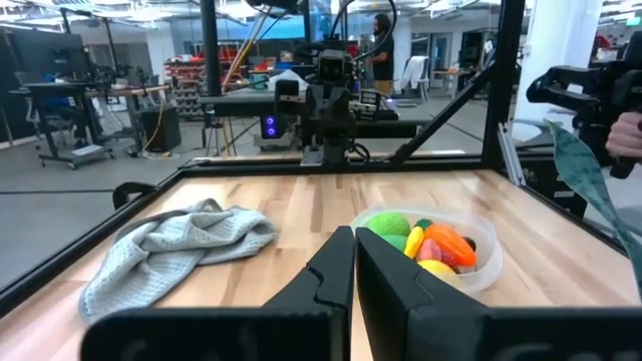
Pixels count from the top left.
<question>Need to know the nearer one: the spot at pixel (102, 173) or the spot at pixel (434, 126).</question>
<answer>the spot at pixel (434, 126)</answer>
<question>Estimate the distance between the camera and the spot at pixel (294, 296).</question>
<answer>roughly 2.4in</answer>
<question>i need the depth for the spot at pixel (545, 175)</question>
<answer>roughly 27.8in</answer>
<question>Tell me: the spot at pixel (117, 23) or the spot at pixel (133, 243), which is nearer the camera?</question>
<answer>the spot at pixel (133, 243)</answer>
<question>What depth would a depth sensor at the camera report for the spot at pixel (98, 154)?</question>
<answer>roughly 135.4in</answer>
